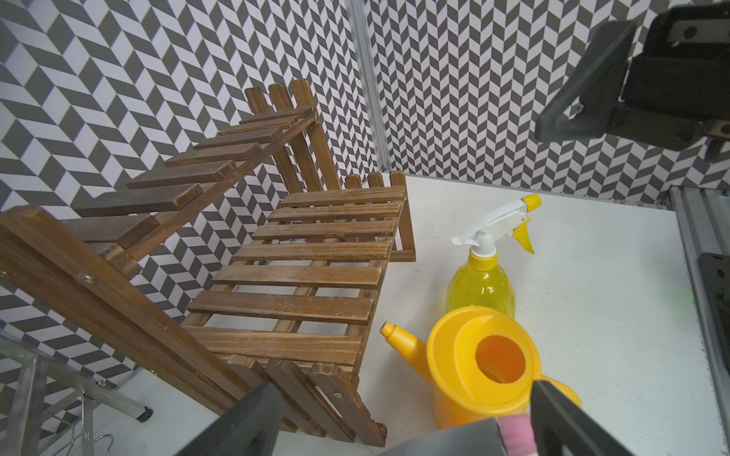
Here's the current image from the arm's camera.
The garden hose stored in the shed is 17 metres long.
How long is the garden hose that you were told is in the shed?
The garden hose is 17 metres long.
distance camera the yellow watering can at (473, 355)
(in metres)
Approximately 0.224m.
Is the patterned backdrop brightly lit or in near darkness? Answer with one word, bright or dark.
Bright
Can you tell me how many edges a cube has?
Twelve edges
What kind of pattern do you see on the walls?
The walls have a repeating geometric pattern of white, grey and dark slanted shapes.
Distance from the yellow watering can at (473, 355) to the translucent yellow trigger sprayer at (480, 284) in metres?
Approximately 0.095m.
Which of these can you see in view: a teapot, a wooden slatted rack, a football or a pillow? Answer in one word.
Rack
